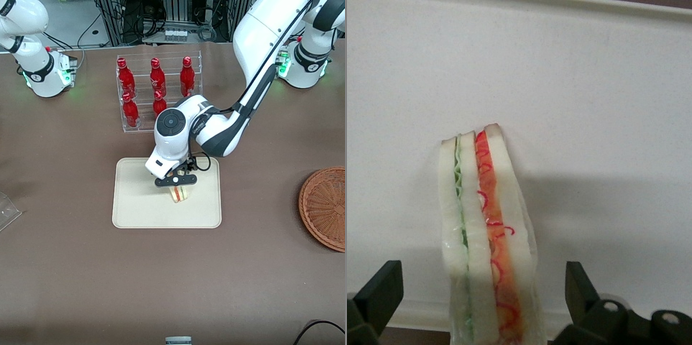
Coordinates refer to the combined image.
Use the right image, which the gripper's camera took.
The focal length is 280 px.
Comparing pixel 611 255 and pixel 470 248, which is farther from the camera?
pixel 611 255

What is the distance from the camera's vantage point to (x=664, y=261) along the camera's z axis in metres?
0.237

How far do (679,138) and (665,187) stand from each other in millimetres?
40

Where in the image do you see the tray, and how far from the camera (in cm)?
(620, 108), 21.4 cm

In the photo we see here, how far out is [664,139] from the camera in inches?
8.63

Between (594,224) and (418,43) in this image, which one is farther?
(594,224)

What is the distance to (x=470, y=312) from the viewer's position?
5.43 inches

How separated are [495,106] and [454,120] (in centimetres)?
3.3

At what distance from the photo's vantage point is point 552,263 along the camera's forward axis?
233mm

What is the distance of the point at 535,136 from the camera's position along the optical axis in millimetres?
214

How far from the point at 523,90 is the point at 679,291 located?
21.4cm

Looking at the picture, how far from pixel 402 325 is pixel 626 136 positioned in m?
0.243

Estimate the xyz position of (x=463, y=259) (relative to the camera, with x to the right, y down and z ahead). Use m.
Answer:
(-0.030, 0.047, 0.148)

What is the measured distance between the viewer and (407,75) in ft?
0.663

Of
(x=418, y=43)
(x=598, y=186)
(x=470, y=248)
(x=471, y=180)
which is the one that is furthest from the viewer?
(x=598, y=186)

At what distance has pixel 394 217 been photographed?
219 millimetres

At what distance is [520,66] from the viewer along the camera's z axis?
0.673 feet

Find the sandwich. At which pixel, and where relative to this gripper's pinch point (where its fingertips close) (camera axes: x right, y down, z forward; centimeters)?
[483,237], offset (0.0, -1.9, -1.1)

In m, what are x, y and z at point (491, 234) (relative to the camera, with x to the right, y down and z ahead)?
(-0.015, 0.034, 0.152)
